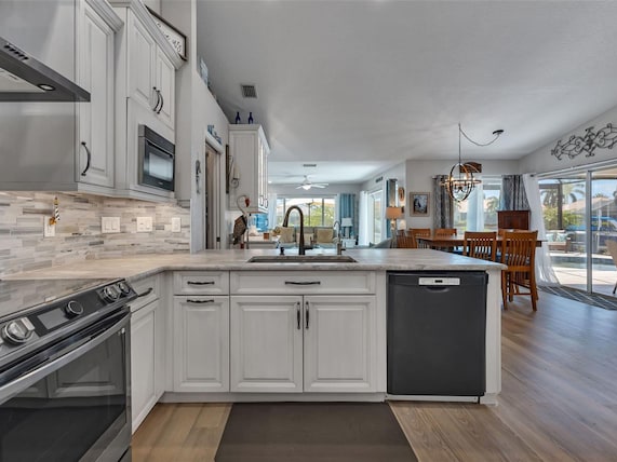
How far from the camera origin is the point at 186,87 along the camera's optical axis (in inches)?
104

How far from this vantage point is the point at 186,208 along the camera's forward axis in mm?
2654

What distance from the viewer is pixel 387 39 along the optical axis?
3.77m

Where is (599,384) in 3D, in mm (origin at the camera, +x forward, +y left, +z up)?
(2560, -2036, -1081)

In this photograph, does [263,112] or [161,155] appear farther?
[263,112]

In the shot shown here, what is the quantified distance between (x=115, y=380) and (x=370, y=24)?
372cm

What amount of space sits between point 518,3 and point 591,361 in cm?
324

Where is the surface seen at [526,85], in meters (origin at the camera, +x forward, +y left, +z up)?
(4.76, -2.86, 1.91)

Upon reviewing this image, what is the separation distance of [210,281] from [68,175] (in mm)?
919

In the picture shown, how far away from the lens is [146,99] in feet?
7.00

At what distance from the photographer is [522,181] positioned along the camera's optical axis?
286 inches

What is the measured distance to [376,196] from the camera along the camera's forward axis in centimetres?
1074

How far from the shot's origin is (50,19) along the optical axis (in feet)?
5.03

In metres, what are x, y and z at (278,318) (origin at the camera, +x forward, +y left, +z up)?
(2.10, 0.18, -0.53)

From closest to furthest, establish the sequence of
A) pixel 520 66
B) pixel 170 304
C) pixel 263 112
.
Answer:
pixel 170 304 → pixel 520 66 → pixel 263 112

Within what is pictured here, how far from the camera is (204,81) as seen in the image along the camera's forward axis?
10.8 ft

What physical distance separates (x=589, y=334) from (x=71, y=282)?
178 inches

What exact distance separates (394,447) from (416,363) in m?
0.50

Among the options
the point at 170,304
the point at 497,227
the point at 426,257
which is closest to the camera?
the point at 170,304

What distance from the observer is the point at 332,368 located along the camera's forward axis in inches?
83.6

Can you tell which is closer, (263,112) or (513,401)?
(513,401)

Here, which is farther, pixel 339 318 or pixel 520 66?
pixel 520 66

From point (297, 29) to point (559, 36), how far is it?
277 centimetres
